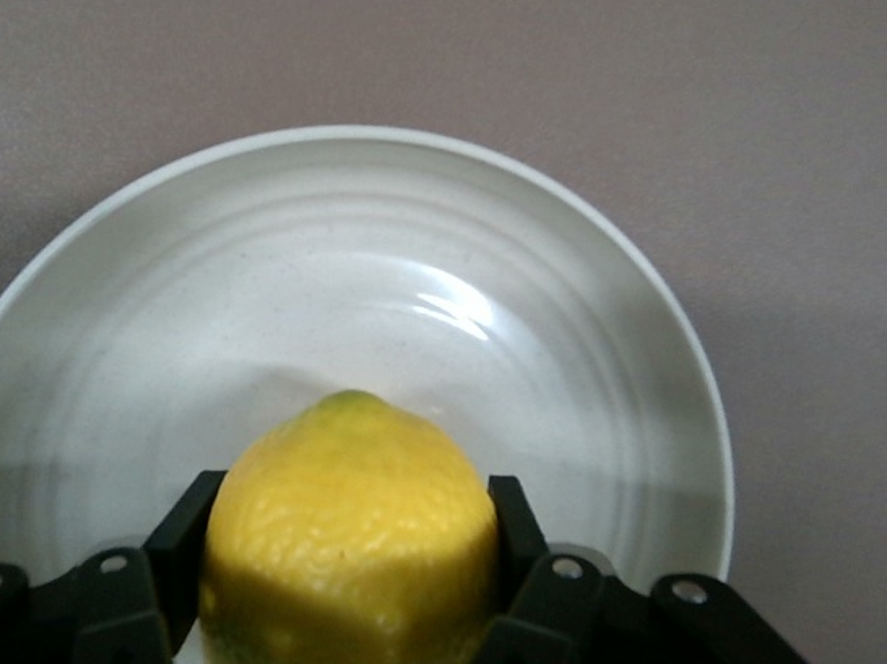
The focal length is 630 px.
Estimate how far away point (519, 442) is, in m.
0.168
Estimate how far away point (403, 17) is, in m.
0.162
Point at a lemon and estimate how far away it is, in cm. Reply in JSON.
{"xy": [348, 536], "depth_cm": 11.0}
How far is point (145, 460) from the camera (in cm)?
15.0
